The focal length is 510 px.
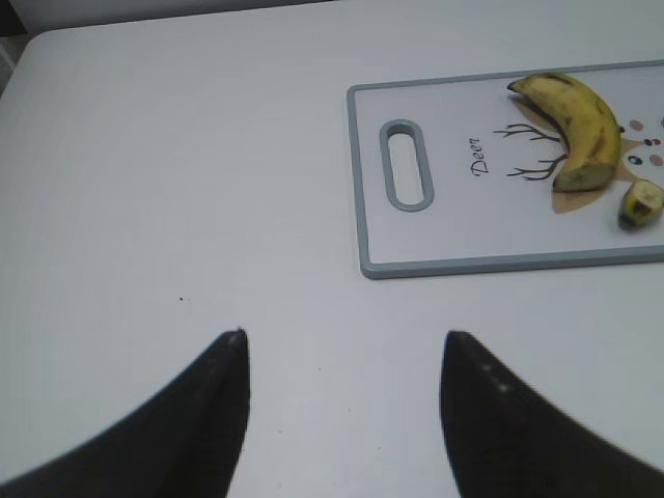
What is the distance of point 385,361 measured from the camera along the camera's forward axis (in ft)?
1.15

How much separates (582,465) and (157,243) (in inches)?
15.81

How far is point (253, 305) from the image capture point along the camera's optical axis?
385 millimetres

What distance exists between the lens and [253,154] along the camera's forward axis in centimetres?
47.9

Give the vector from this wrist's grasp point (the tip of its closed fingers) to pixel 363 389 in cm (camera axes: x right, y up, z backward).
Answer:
(1.7, -7.2, -22.1)

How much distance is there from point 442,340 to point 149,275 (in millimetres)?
232

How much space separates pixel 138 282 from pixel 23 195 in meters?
0.16

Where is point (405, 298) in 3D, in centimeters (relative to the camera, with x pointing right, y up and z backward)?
(5.3, -4.8, -37.8)

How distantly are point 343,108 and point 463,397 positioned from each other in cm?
43.3

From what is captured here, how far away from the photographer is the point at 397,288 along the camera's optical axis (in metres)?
0.38

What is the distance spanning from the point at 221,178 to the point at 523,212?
0.858 feet

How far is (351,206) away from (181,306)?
0.520 ft

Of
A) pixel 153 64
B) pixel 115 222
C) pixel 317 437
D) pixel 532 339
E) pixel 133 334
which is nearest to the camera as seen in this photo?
pixel 317 437

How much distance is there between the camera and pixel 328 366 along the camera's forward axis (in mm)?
352

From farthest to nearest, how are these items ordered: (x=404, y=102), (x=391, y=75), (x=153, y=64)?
(x=153, y=64) → (x=391, y=75) → (x=404, y=102)

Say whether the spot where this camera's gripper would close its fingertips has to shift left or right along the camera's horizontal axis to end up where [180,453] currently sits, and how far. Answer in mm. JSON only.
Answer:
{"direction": "left", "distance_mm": 24}

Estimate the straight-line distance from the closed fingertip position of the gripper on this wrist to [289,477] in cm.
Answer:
22.8

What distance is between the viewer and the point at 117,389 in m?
0.36

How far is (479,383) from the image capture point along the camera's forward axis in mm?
92

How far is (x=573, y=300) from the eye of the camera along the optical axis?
366 mm

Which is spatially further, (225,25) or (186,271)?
(225,25)

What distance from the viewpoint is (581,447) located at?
0.07 meters

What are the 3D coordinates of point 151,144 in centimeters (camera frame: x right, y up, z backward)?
(-17.7, 8.6, -49.7)

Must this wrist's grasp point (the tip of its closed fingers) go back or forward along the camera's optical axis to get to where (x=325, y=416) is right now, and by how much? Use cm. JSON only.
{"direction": "forward", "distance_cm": 21.3}

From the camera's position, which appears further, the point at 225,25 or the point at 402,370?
the point at 225,25

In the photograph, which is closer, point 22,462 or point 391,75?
point 22,462

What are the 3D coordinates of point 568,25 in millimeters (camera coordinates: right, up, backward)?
(250, 223, -551)
